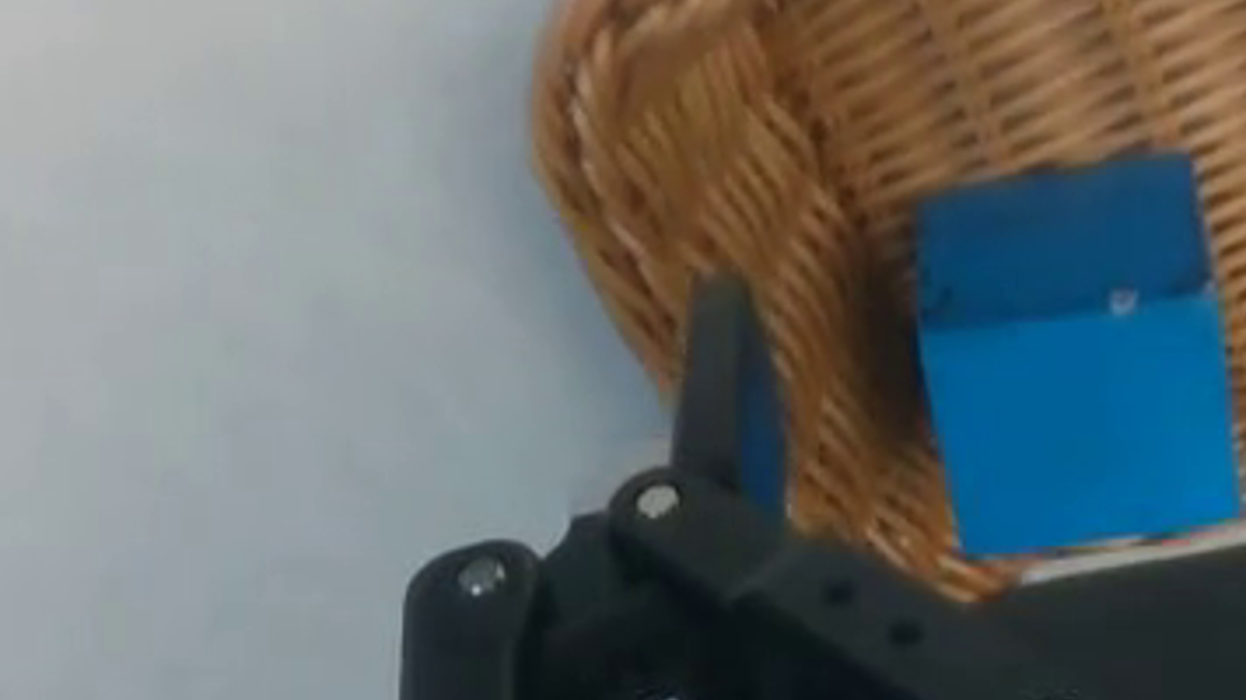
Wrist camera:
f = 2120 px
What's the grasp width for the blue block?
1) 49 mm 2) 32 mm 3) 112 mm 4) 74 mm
1

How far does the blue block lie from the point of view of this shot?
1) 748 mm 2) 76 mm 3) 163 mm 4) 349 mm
4

